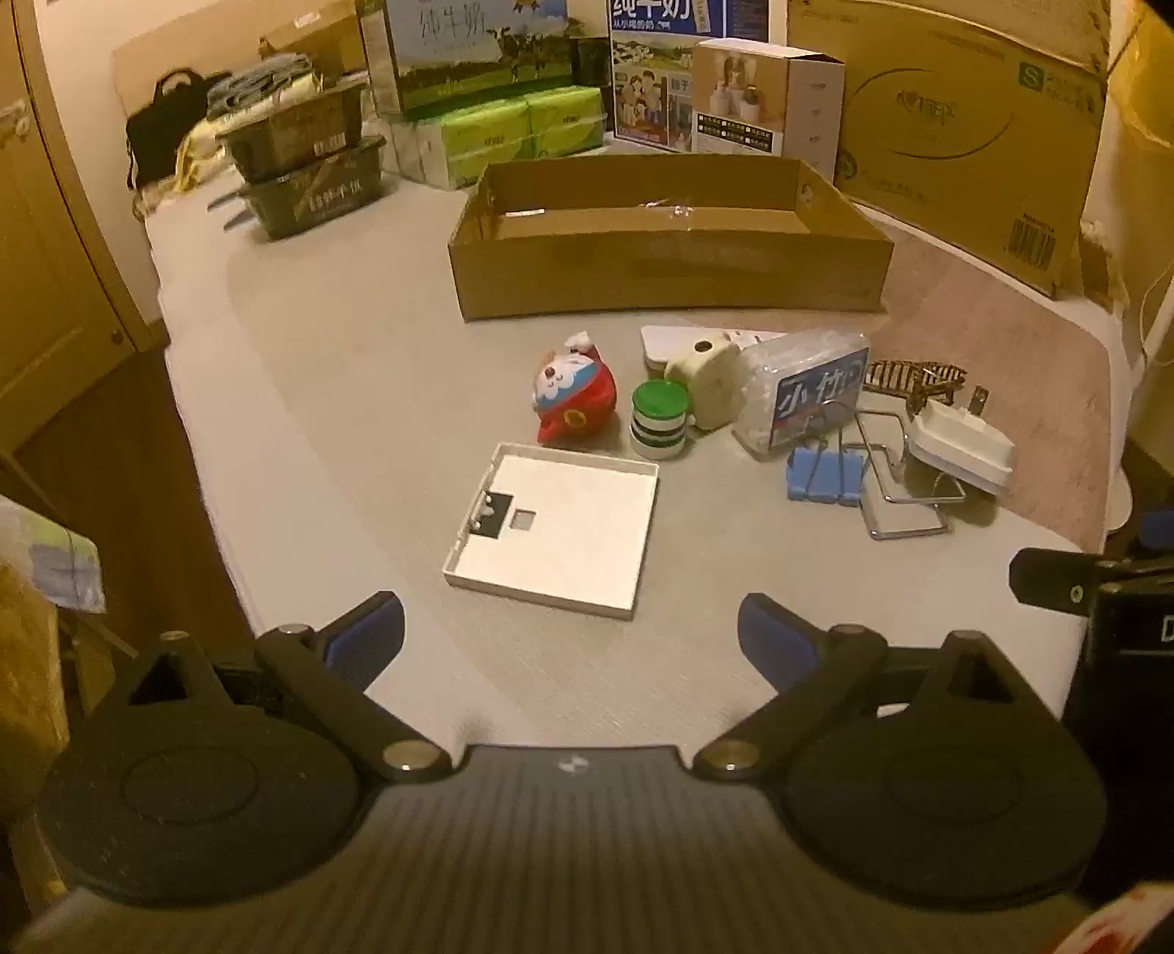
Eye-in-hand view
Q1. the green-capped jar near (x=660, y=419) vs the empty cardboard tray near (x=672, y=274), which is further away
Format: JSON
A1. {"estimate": "empty cardboard tray"}

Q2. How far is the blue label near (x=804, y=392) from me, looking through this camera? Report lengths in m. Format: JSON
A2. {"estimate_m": 0.265}

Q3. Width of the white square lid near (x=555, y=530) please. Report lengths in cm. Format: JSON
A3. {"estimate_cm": 9.1}

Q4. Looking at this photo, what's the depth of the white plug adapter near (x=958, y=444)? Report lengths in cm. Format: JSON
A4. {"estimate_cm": 23.3}

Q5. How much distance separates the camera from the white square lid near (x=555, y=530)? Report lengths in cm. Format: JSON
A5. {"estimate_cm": 26.3}

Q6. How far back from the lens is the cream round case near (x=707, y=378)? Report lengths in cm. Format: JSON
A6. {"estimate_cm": 28.0}

